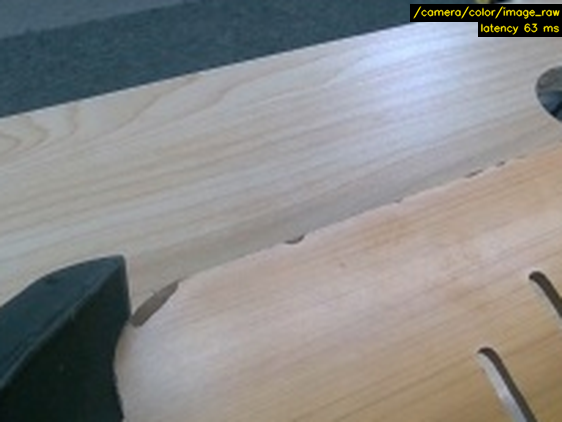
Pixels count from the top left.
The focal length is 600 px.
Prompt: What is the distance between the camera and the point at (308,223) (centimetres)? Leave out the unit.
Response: 24.7

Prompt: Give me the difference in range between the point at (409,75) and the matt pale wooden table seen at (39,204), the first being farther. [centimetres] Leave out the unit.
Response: 4.7

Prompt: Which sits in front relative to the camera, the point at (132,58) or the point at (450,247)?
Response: point at (450,247)

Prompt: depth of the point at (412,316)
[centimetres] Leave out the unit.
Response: 8.4

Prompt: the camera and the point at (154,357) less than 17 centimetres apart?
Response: Yes

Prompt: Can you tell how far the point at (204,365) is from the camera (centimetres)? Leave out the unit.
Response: 8.2

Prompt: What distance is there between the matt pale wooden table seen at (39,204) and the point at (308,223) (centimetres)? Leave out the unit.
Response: 11.0

